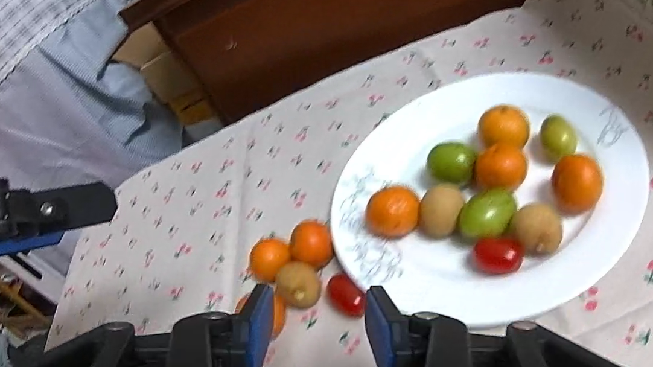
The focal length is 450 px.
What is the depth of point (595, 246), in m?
0.19
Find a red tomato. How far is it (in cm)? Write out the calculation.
Position in the image: (498, 255)
Endpoints: (496, 238), (499, 275)
Apparent size = √((499 − 496)² + (275 − 238)²) = 37 px
Actual size ≈ 1.9 cm
Distance = focal length × actual size / apparent size = 450 × 1.9 / 37 = 23.1 cm
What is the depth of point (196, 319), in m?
0.09
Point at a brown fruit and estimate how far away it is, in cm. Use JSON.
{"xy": [297, 284], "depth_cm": 25.8}
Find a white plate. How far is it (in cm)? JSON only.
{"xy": [617, 231], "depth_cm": 19.1}
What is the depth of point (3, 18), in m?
0.51
